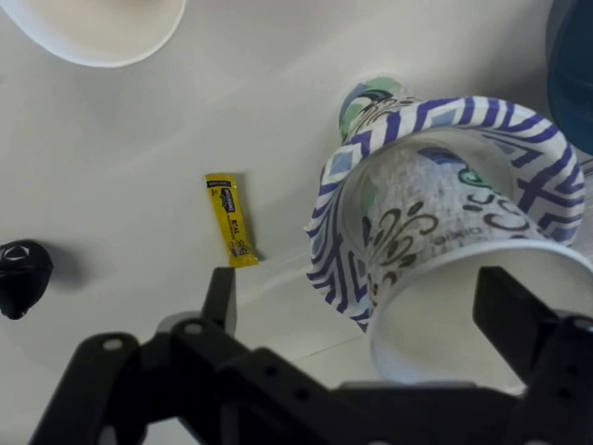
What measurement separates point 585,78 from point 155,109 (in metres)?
0.328

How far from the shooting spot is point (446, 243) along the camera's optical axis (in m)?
0.166

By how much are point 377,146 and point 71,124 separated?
259 mm

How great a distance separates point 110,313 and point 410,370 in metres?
0.390

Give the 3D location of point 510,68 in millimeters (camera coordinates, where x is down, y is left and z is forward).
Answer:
(-116, -162, 353)

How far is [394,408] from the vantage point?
0.090m

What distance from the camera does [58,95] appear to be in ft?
1.106

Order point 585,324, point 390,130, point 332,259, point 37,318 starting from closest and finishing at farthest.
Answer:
point 585,324 → point 390,130 → point 332,259 → point 37,318

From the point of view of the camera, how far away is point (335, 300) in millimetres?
266

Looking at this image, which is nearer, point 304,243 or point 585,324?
point 585,324

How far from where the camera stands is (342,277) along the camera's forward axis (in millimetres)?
266

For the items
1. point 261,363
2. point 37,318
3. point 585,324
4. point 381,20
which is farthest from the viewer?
point 37,318

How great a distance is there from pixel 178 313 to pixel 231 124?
24.5 centimetres

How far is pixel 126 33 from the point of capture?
23.0cm

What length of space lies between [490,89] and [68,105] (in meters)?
0.328

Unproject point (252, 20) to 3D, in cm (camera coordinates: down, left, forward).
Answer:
(-14.0, 3.0, 31.4)

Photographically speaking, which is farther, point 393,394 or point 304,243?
point 304,243

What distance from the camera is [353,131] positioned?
29.1 cm

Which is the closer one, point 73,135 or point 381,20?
point 381,20

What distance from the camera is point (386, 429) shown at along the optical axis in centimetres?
7.5

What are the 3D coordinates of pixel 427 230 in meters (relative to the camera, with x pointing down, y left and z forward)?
(0.003, -0.051, 0.178)

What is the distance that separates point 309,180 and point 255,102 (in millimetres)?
87

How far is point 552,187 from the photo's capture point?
23.9 cm
